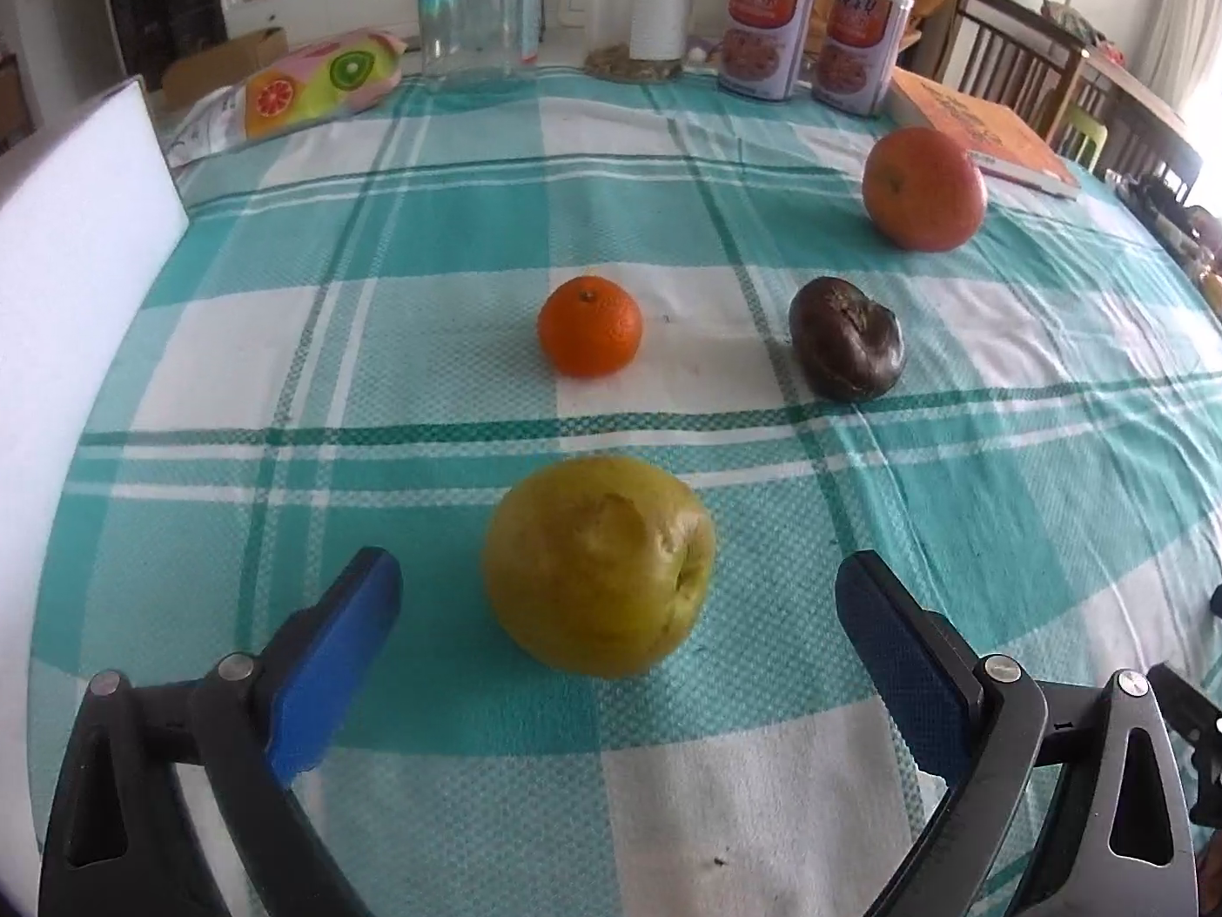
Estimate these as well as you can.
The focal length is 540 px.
what depth is the dark purple mangosteen seen at x=847, y=339 at
about 6.6 in
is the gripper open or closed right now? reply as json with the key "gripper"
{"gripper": "open"}
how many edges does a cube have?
12 edges
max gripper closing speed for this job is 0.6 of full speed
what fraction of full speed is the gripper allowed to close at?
it can close at up to 0.6 of full speed.
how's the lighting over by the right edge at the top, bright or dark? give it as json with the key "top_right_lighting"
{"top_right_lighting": "bright"}
Quick one: depth of the fruit-print packet seen at x=310, y=86?
about 11.1 in
Before the grasp: does the yellow-green apple seen at x=599, y=563 fit within a 1 in grip aperture?
no
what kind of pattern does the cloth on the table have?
checks with stripes
